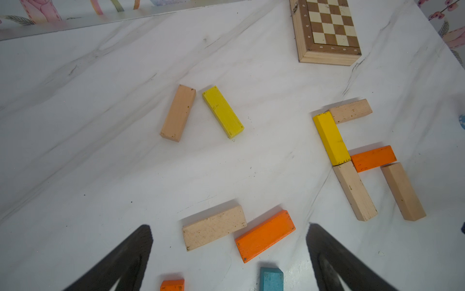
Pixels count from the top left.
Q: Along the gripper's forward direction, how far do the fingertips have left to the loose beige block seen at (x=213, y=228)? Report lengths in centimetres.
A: 9 centimetres
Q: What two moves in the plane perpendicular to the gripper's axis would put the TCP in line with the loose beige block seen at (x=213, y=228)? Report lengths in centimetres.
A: Left: 2 centimetres; down: 12 centimetres
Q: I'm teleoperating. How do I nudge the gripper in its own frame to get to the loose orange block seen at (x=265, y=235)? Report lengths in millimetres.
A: Right: 51 millimetres; down: 132 millimetres; forward: 91 millimetres
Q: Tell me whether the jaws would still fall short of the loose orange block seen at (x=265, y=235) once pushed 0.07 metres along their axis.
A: Yes
